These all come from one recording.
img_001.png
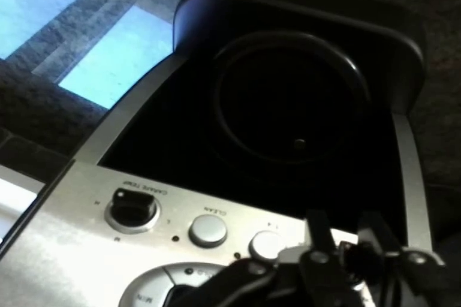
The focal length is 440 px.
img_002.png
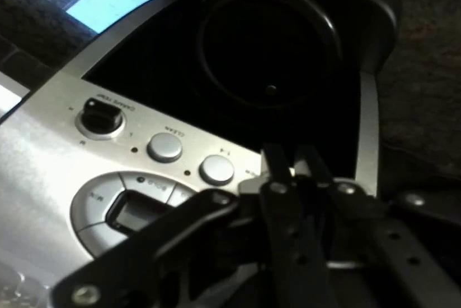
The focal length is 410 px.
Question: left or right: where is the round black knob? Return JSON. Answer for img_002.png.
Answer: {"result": "left"}

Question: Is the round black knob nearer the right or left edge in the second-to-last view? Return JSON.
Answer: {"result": "left"}

